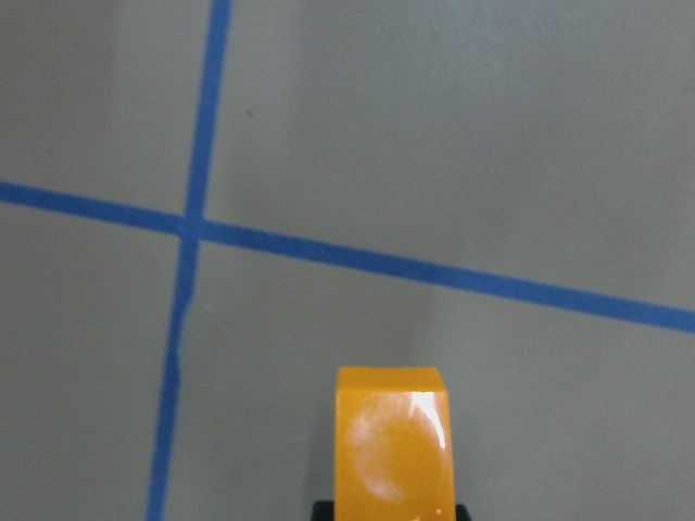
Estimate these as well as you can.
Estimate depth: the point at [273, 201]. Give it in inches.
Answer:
9.7 inches, roughly.
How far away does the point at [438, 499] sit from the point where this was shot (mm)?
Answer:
Maybe 132 millimetres.
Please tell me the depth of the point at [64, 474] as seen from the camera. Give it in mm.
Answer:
Roughly 268 millimetres from the viewpoint.
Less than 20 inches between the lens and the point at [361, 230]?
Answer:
Yes
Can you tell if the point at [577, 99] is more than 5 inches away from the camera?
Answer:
Yes
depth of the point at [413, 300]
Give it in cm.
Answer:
The depth is 24.6 centimetres.
